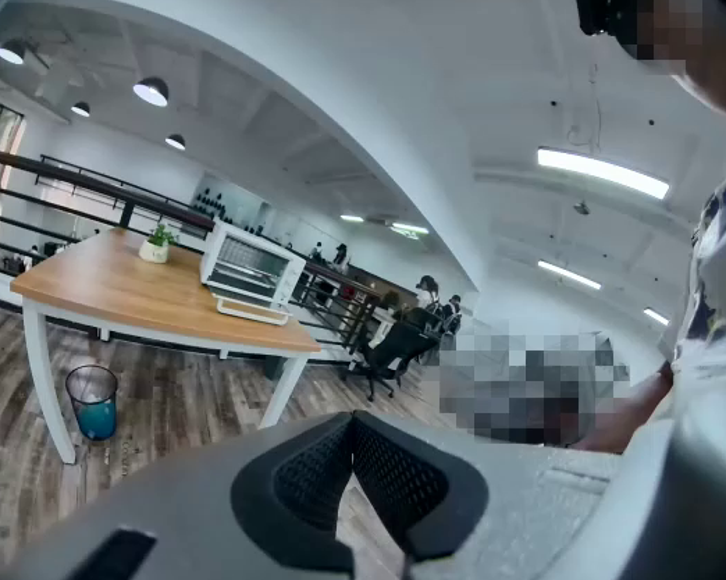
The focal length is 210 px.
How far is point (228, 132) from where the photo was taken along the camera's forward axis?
12.968ft

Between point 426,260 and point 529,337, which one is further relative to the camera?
point 426,260

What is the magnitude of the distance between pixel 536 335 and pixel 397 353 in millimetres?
4009

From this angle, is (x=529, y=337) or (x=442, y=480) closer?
(x=442, y=480)

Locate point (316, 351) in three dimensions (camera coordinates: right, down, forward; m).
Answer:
(-0.195, 0.257, 0.842)

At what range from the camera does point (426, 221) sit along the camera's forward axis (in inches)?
112.56

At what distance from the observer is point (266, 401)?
1.328 m

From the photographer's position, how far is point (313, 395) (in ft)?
5.517

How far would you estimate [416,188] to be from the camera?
8.048 ft

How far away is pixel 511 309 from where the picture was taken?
14.309 ft

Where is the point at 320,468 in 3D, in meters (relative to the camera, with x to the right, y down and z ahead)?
(-0.017, 0.073, 0.068)

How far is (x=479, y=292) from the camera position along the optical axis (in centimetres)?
490.0

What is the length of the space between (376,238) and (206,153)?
5.273m

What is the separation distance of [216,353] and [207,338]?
1.264m

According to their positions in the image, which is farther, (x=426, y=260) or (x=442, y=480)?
(x=426, y=260)

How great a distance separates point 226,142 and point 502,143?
5911mm

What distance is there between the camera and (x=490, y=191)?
3.255 meters
